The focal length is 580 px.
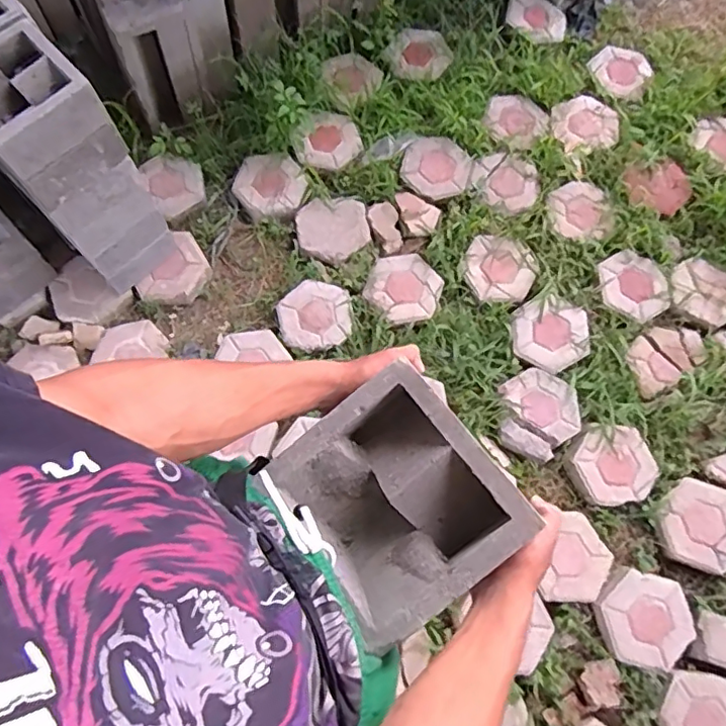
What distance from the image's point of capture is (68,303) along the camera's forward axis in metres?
1.408

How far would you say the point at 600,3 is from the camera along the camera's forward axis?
1826 millimetres

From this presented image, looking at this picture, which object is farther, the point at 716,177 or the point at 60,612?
the point at 716,177

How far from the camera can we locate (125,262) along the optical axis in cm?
136.8

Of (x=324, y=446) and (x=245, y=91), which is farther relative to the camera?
(x=245, y=91)

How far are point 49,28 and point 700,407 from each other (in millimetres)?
2072

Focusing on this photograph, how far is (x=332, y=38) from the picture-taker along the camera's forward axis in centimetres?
163.0

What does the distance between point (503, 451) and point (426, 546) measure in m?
0.951

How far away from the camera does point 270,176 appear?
62.55 inches

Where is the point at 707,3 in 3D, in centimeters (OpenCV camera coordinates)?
(110.0, -115.2, 184.9)

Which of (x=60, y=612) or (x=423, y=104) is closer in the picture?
(x=60, y=612)

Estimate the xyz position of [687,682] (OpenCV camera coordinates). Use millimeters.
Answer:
(695, 683, 1286)

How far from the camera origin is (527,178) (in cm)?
160.4

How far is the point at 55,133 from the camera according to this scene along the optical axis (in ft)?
3.171

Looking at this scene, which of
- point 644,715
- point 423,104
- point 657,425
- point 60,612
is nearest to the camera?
point 60,612

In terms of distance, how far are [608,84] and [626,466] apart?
111.2 centimetres

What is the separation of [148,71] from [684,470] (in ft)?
5.377

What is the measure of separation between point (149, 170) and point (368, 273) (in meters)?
0.661

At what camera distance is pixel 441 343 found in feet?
4.857

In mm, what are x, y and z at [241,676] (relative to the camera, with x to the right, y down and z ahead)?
(-63, 160, 297)

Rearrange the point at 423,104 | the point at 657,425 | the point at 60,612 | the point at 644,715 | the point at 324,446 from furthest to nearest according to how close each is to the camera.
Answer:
the point at 423,104, the point at 657,425, the point at 644,715, the point at 324,446, the point at 60,612

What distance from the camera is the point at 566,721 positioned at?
4.194ft

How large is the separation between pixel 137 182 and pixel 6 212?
37.7cm
